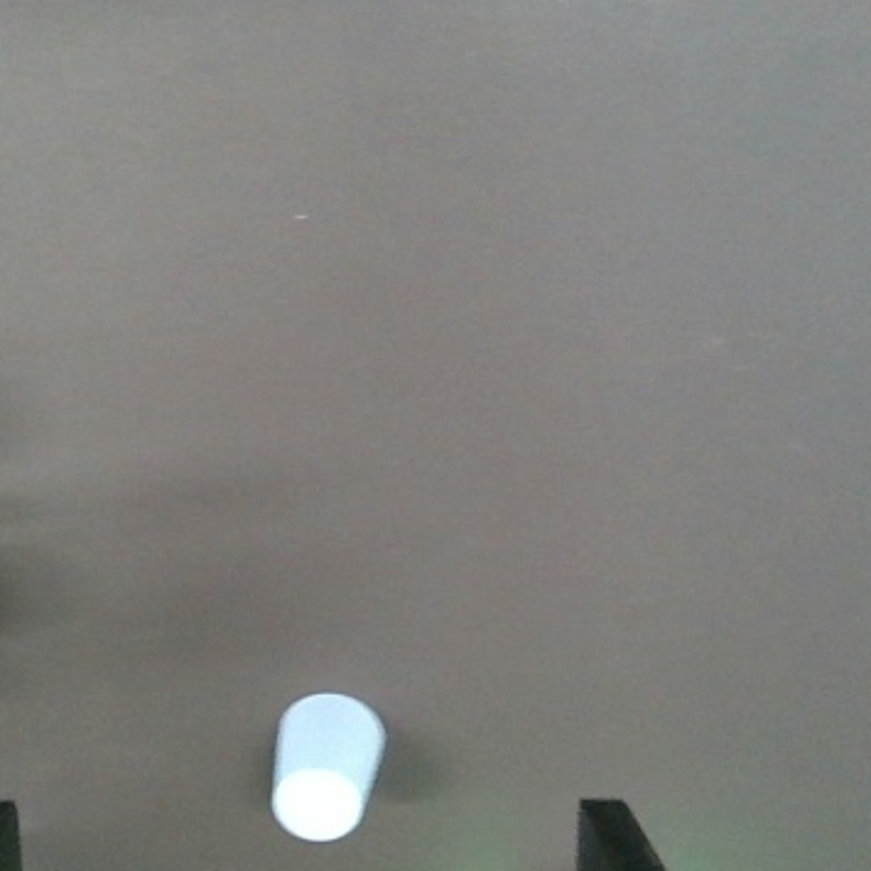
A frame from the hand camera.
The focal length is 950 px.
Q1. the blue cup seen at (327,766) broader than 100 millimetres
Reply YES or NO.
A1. NO

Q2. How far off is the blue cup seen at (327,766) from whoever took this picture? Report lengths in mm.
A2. 624

